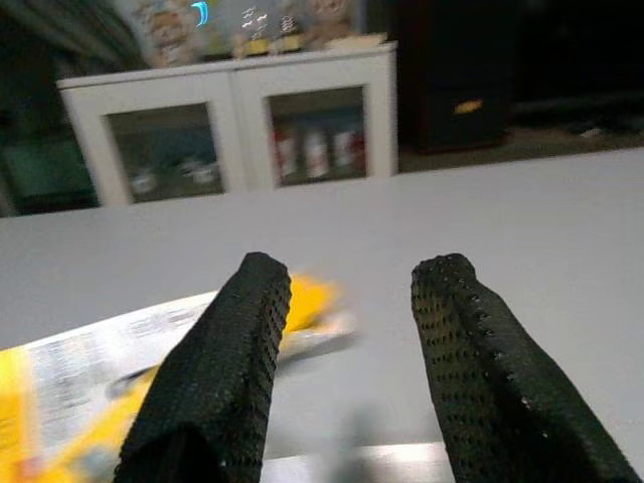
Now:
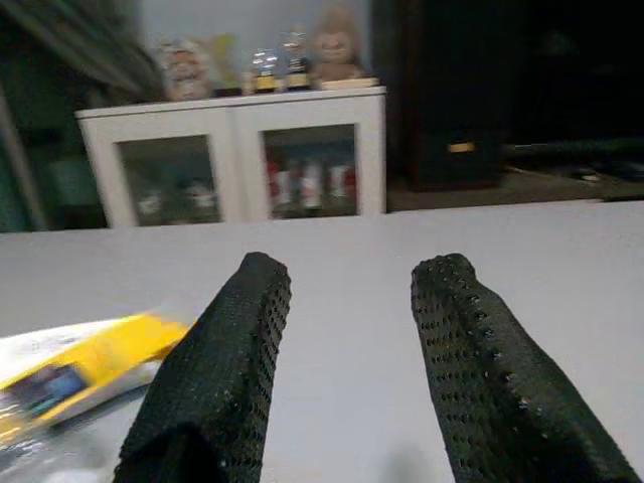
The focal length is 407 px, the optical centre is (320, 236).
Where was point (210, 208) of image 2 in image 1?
[210, 184]
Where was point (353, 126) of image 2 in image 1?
[361, 87]
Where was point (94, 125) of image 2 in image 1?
[77, 96]
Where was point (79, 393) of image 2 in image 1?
hidden
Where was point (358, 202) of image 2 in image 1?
[368, 166]
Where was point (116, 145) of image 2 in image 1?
[104, 117]
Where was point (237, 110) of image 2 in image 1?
[239, 73]
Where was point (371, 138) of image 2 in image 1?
[381, 99]
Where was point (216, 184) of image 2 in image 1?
[219, 155]
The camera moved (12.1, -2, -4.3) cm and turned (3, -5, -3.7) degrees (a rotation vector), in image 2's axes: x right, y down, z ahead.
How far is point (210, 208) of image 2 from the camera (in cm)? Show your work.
Same point in image 1: (210, 184)
Lens distortion: small
Corrected for the turn = (210, 184) rotated by (-3, 5, 3.7) degrees = (251, 201)
Parallax in x = 251 - 210 = 41 px
Pixels from centre = 251 - 320 = -69 px
Depth = (focal length × move right - pixels from centre × move ahead) / parallax = (407 × 12.1 - (-69) × (-4.3)) / 41 = (4924.7 - 296.7) / 41 = 4628 / 41 = 112.9 cm
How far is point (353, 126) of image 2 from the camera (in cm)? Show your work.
Same point in image 1: (361, 87)
Lens distortion: small
Corrected for the turn = (361, 87) rotated by (-3, 5, 3.7) degrees = (405, 113)
Parallax in x = 405 - 353 = 52 px
Pixels from centre = 405 - 320 = 85 px
Depth = (focal length × move right - pixels from centre × move ahead) / parallax = (407 × 12.1 - 85 × (-4.3)) / 52 = (4924.7 - (-365.5)) / 52 = 5290.2 / 52 = 101.7 cm
